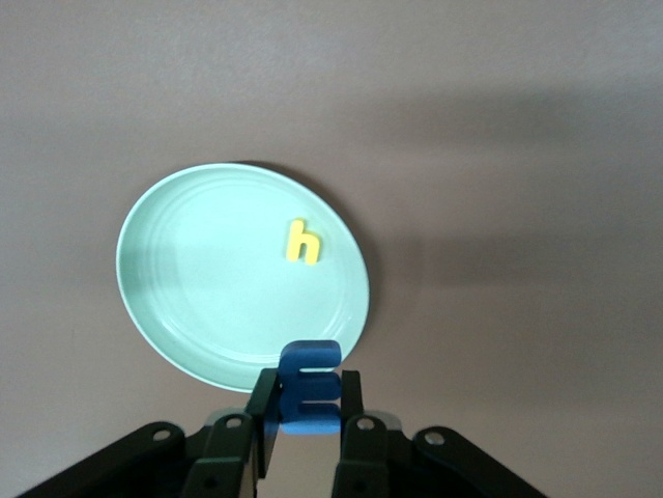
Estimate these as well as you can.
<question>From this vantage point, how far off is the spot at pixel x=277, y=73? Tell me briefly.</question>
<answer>About 27.2cm.</answer>
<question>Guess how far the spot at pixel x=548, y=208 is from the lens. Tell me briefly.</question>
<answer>That's 28.9cm.</answer>
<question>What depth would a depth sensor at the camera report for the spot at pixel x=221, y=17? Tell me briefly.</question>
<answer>Maybe 26.2cm.</answer>
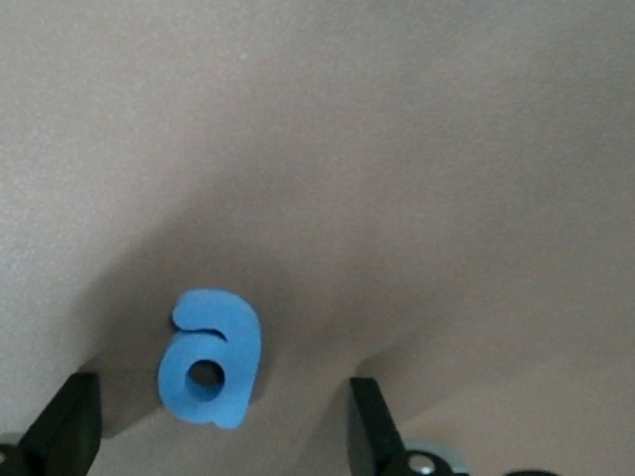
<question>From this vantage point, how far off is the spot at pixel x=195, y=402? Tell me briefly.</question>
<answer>About 14.4cm.</answer>
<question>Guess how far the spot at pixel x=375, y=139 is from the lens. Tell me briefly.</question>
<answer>That's 14.1cm.</answer>
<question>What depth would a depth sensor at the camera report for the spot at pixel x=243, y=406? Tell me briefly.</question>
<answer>Maybe 14.5cm.</answer>
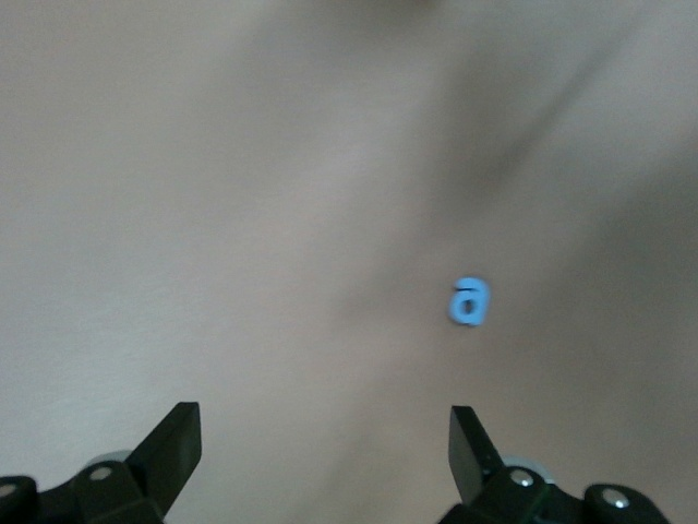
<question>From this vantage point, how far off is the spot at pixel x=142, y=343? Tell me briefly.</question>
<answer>About 30.1cm.</answer>
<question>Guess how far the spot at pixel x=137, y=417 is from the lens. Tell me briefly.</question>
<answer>That's 30.2cm.</answer>
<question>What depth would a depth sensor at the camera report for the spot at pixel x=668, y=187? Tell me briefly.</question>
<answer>Maybe 32.2cm.</answer>
